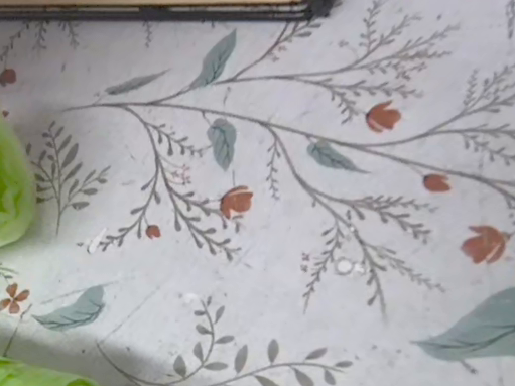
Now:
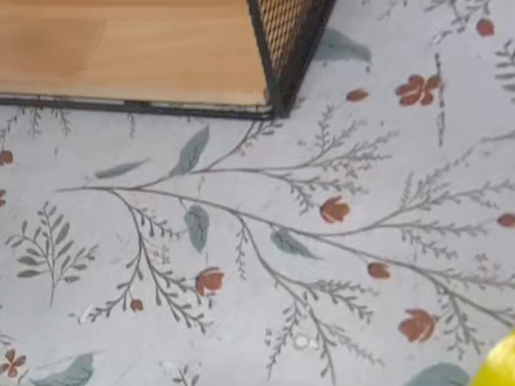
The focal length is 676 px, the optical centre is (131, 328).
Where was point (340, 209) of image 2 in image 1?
[389, 115]
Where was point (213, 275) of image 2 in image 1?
[240, 195]
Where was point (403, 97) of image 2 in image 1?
out of view
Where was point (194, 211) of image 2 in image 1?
[218, 125]
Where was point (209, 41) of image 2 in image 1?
out of view
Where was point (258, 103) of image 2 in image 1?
out of view
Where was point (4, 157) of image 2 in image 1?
[6, 76]
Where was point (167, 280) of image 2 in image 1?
[188, 203]
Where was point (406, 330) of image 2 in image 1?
[471, 249]
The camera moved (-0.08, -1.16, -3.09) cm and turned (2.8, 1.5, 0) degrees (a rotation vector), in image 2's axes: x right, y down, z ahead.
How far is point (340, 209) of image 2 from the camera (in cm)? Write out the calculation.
In image 1: (389, 115)
Lens distortion: small, but non-square pixels can throw off triangulation
Estimated depth: about 25.8 cm
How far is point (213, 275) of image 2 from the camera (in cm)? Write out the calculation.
In image 1: (240, 195)
Lens distortion: small, but non-square pixels can throw off triangulation
Estimated depth: about 26.7 cm
